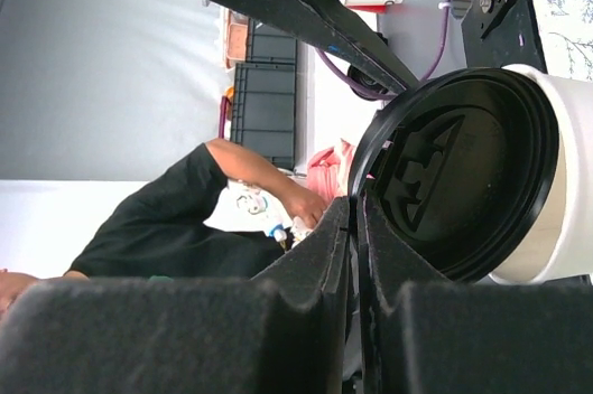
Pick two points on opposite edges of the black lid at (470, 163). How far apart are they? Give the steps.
Physical span ≈ 6.8 cm
Edge pixels: (395, 98), (535, 219)
Span in the image = √((535 − 395)² + (219 − 98)²) = 185 px
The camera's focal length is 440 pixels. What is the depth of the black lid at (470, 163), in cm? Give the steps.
Distance = focal length × physical span ÷ span in the image = 440 × 6.8 ÷ 185 = 16.2 cm
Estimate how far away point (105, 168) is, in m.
2.332
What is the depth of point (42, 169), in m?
2.286
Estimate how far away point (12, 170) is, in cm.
226.7
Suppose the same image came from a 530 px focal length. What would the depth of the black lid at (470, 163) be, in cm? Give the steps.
Distance = focal length × physical span ÷ span in the image = 530 × 6.8 ÷ 185 = 19.5 cm
